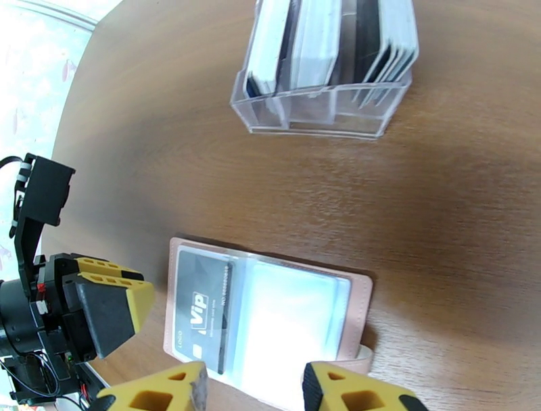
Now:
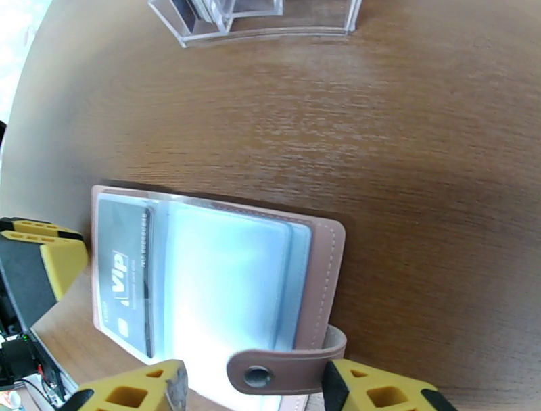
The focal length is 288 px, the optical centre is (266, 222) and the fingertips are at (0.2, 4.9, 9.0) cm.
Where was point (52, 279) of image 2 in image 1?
[133, 316]
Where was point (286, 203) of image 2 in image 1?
[333, 263]
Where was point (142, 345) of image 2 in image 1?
[215, 364]
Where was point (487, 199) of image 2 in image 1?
[468, 258]
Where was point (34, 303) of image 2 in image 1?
[115, 335]
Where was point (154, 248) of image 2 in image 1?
[233, 292]
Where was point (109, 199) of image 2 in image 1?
[190, 252]
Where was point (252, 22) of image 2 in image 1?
[307, 125]
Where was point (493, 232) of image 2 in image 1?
[471, 279]
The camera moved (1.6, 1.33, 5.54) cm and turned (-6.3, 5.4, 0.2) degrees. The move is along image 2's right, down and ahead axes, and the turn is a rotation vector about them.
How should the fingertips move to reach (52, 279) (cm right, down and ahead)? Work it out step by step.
Match in image 1: (133, 316)
Lens distortion: too large to triangulate
Estimated depth ≈ 12.7 cm
Right of the camera ≈ -12.5 cm
Down from the camera ≈ 3.3 cm
Offset = (right, down, depth) − fingertips = (-12.5, 3.3, 12.7) − (0.2, 4.9, 9.0) = (-12.7, -1.6, 3.7) cm
Between the fingers? no
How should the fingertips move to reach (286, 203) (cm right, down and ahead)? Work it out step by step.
Match in image 1: (333, 263)
Lens distortion: small, but there's too little parallax to triangulate reliably
Estimated depth ≈ 11.4 cm
Right of the camera = (x − centre x) × depth ÷ focal length = (286 − 266) × 11.4 ÷ 288 = 0.8 cm
Down from the camera = (y − centre y) × depth ÷ focal length = (203 − 222) × 11.4 ÷ 288 = -0.8 cm
Offset = (right, down, depth) − fingertips = (0.8, -0.8, 11.4) − (0.2, 4.9, 9.0) = (0.6, -5.7, 2.4) cm
Between the fingers? no
